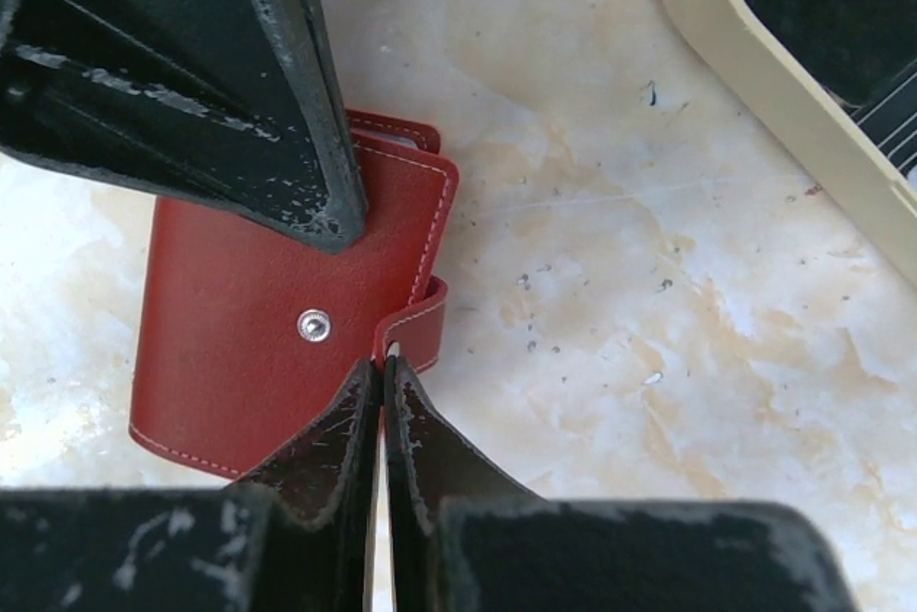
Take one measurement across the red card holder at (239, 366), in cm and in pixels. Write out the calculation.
Actual span ≈ 7.9 cm
Edge pixels: (147, 276), (442, 312)
Apparent span = √((442 − 147)² + (312 − 276)²) = 297 px
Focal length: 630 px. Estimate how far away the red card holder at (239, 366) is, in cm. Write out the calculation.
Distance = focal length × actual span / apparent span = 630 × 7.9 / 297 = 16.8 cm
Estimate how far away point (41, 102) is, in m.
0.11
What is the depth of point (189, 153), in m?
0.13
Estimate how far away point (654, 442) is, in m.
0.20
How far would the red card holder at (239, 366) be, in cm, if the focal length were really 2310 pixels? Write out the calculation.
Distance = focal length × actual span / apparent span = 2310 × 7.9 / 297 = 61.4 cm
